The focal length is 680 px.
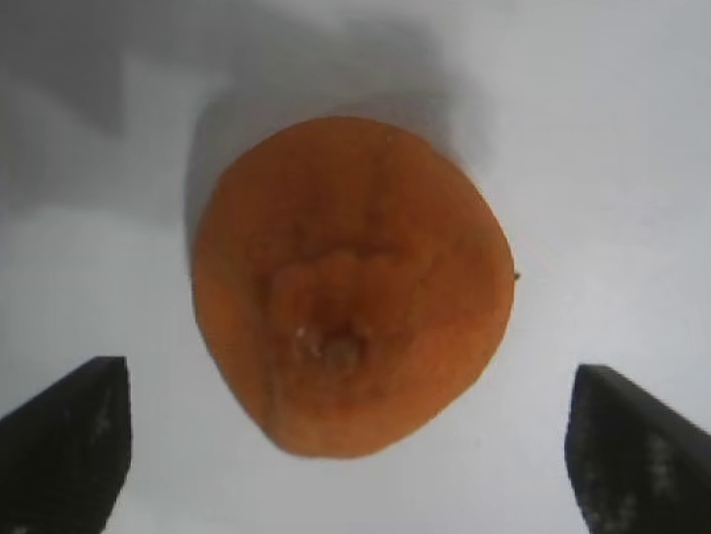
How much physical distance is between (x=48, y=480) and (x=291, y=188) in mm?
85

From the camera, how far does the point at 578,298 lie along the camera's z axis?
19.7cm

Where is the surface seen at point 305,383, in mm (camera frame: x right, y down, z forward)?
(-11, 25, 146)

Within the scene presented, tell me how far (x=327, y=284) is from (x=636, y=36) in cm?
11.2

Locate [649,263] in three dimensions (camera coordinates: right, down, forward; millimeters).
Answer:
(83, -1, 193)

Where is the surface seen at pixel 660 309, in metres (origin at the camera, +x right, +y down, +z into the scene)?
(0.087, 0.012, 0.196)

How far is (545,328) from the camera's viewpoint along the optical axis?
0.199 m

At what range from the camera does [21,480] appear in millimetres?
85

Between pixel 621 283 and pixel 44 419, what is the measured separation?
15.6 cm

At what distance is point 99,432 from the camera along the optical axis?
10.8cm

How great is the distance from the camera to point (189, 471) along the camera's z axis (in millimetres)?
216

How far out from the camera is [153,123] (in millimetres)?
195

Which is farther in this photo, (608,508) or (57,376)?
(57,376)

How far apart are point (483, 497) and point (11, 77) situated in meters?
0.188

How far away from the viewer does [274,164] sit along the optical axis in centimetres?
16.7

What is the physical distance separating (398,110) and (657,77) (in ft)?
0.231

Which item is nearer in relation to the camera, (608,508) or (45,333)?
(608,508)

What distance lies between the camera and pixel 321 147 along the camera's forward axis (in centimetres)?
16.5

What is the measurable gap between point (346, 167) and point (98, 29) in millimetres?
90

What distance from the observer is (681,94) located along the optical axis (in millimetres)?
184

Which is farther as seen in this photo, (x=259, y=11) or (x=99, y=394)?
(x=259, y=11)
